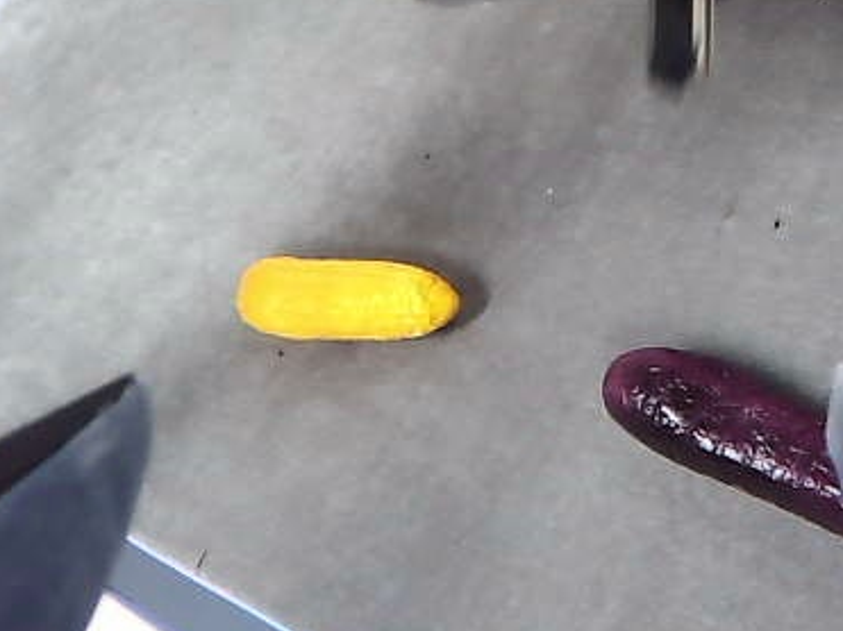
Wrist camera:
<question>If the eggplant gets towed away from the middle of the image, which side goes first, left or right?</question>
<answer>Right</answer>
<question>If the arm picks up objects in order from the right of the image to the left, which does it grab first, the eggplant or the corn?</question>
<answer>The eggplant</answer>
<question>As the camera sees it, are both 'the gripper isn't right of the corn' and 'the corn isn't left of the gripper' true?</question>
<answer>No</answer>
